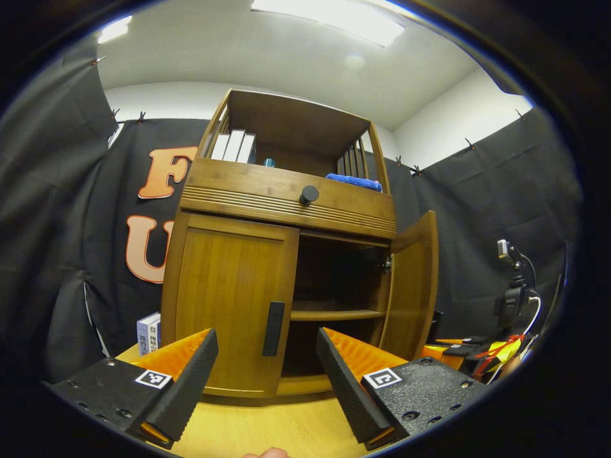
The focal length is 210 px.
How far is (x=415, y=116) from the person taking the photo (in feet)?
6.06

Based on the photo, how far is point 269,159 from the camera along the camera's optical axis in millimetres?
748

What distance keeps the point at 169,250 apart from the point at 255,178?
0.27 meters

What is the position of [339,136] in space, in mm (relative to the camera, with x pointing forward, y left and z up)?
(838, -172, 475)

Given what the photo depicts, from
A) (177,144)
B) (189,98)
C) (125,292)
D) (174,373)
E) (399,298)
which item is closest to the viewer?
(174,373)

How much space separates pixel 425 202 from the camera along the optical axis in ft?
3.91

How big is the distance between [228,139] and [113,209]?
0.70 meters

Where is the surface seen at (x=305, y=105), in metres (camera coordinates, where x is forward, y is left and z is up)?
(0.682, -0.027, 0.564)

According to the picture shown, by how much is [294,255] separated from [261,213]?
0.412ft

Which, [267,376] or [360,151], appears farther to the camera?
[360,151]

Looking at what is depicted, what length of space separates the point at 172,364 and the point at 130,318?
1.00 meters

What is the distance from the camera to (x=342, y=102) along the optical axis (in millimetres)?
2033

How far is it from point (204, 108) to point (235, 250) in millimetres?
2056

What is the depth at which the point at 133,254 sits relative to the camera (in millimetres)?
655

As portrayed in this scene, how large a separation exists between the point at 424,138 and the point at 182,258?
243.4 cm

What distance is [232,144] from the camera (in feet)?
1.79

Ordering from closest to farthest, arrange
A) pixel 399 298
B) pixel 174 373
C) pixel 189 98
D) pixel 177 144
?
pixel 174 373 < pixel 399 298 < pixel 177 144 < pixel 189 98

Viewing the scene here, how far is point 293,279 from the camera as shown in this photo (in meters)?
0.42

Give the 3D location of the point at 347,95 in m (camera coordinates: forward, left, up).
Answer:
(1.914, -0.589, 1.787)

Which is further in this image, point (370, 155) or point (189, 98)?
point (189, 98)

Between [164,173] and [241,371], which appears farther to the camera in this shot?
[164,173]

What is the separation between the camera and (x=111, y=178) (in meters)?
0.63

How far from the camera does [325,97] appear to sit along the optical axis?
78.95 inches
